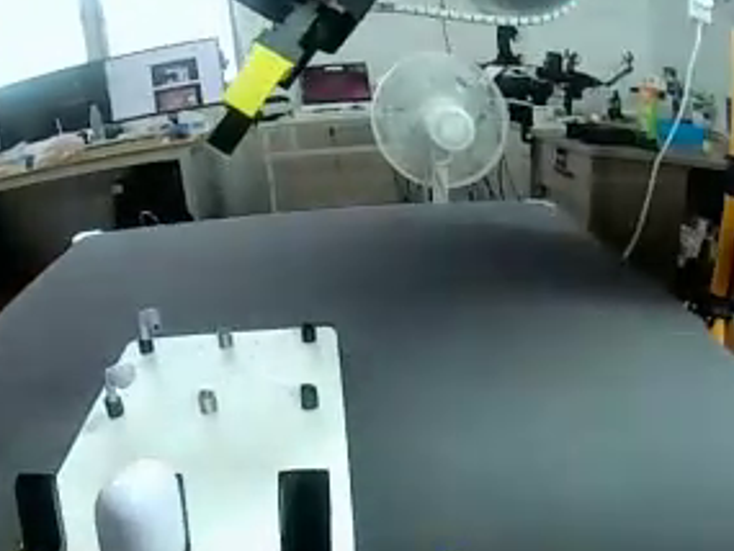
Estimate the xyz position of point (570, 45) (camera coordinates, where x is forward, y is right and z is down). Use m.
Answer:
(2.672, 1.176, -1.283)

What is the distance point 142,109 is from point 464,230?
2204 millimetres

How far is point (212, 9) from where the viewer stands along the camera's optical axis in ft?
8.453

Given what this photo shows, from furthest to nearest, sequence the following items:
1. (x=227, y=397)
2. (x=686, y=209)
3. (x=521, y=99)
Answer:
(x=521, y=99), (x=686, y=209), (x=227, y=397)

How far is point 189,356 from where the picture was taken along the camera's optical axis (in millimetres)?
362

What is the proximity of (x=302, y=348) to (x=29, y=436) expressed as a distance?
0.194 m

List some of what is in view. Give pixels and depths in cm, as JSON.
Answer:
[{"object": "earbud case", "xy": [137, 523], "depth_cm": 15.7}]

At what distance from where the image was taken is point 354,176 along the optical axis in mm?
2450

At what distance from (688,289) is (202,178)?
196.4 centimetres

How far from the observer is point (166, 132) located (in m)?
2.226

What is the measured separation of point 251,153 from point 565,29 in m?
1.852

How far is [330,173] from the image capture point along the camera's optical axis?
2433 mm

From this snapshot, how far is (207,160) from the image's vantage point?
7.795ft

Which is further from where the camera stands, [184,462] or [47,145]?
[47,145]

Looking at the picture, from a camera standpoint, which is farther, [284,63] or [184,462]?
[284,63]

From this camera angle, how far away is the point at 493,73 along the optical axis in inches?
67.10

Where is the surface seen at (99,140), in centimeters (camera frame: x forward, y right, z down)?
(227.6, -120.8, -67.9)

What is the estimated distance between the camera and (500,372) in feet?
1.153
